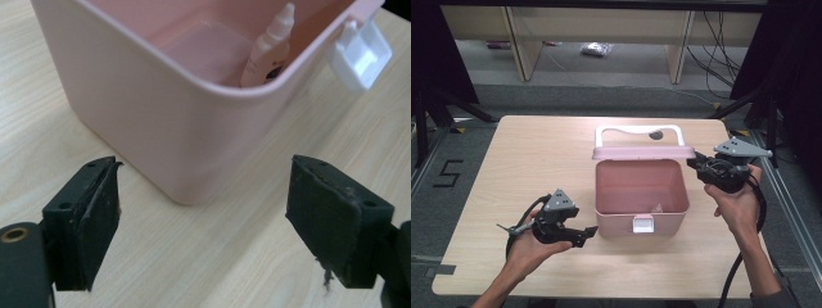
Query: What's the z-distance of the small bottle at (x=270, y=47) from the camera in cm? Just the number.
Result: 23.0
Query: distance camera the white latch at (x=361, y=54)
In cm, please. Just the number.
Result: 14.9
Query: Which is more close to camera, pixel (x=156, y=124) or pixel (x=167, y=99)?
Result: pixel (x=167, y=99)
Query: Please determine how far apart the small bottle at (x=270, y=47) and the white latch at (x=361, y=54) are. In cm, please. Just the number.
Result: 9.2
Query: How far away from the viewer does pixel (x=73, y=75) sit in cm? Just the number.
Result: 17.4
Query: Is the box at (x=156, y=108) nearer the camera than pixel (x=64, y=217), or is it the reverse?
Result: pixel (x=64, y=217)
